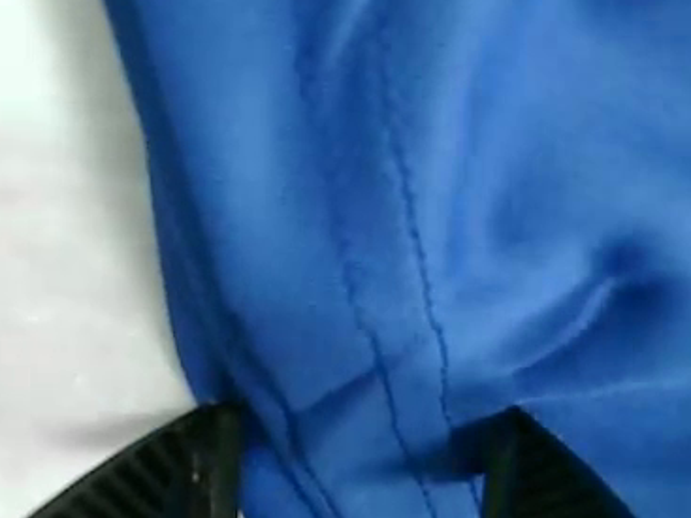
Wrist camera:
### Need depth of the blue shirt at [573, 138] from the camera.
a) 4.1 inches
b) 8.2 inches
a

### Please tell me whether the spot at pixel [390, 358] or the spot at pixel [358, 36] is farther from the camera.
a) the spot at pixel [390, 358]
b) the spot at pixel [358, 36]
a

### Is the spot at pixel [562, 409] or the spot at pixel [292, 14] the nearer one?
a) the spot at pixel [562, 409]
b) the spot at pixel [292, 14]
b

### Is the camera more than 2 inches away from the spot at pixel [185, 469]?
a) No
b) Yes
b

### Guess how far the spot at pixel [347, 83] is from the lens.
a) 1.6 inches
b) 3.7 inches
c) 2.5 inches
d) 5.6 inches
b

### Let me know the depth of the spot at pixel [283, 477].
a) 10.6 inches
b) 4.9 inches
b

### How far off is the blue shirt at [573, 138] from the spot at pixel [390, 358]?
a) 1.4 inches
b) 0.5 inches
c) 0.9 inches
a

